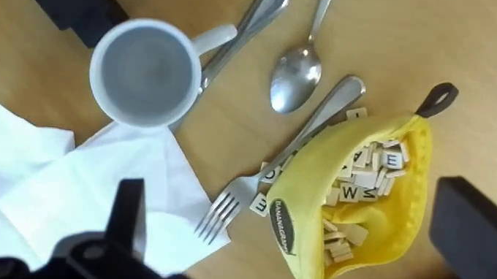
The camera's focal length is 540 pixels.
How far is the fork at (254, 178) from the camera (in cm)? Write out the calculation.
Actual span: about 21.1 cm
Opposite edges: (196, 235), (359, 78)
Span in pixels = sqrt((359 - 196)^2 + (235 - 78)^2) = 226 px
Distance from the camera = focal length * actual span / span in pixels = 540 * 21.1 / 226 = 50.4 cm
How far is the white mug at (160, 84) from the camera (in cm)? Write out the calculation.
Actual span: about 7.9 cm
Opposite edges: (157, 127), (165, 22)
Span in pixels = sqrt((165 - 157)^2 + (127 - 22)^2) = 105 px
Distance from the camera = focal length * actual span / span in pixels = 540 * 7.9 / 105 = 40.6 cm
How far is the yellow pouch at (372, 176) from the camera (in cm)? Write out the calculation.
Actual span: about 12.8 cm
Opposite edges: (346, 121), (406, 250)
Span in pixels = sqrt((406 - 346)^2 + (250 - 121)^2) = 142 px
Distance from the camera = focal length * actual span / span in pixels = 540 * 12.8 / 142 = 48.7 cm
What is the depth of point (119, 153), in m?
0.49
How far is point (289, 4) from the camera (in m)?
0.49
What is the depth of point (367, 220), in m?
0.51
